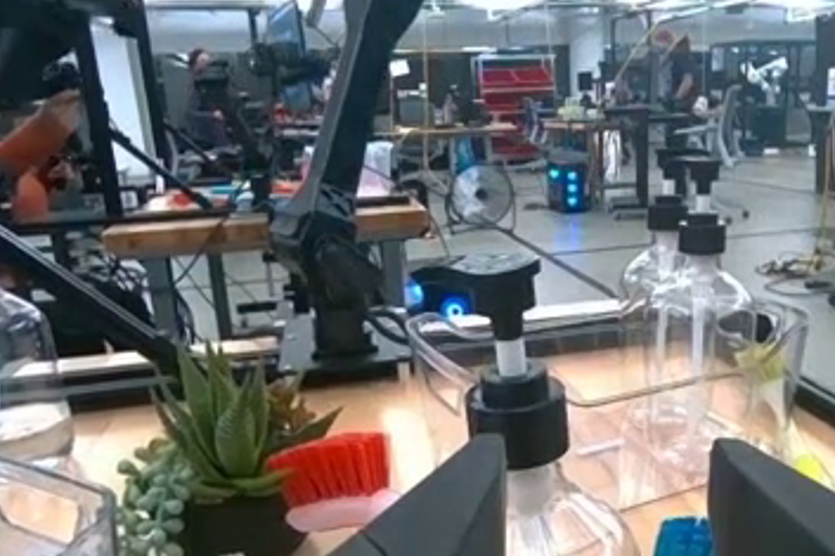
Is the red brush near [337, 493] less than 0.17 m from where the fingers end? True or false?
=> false
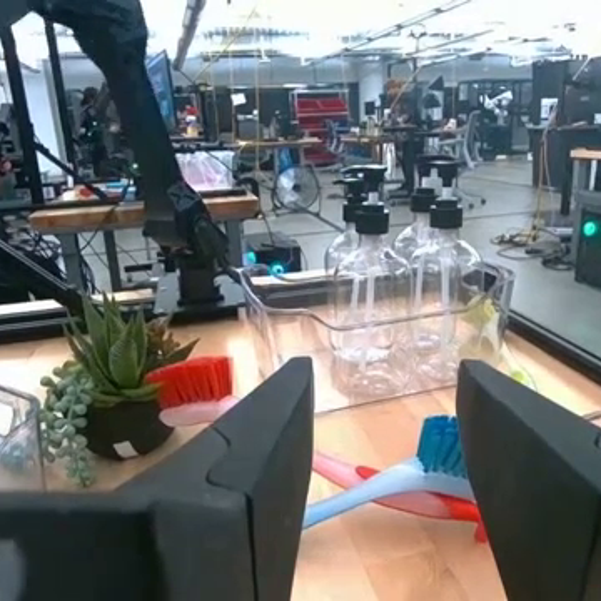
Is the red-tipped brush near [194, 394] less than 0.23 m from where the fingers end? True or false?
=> false
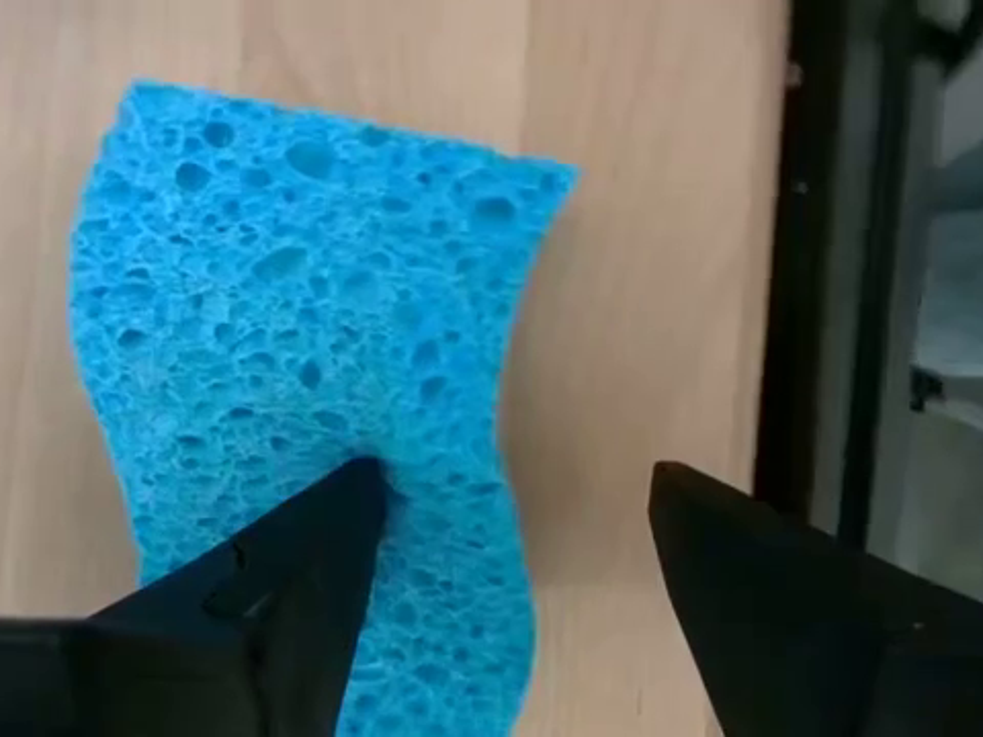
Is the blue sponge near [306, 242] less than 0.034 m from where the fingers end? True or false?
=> false
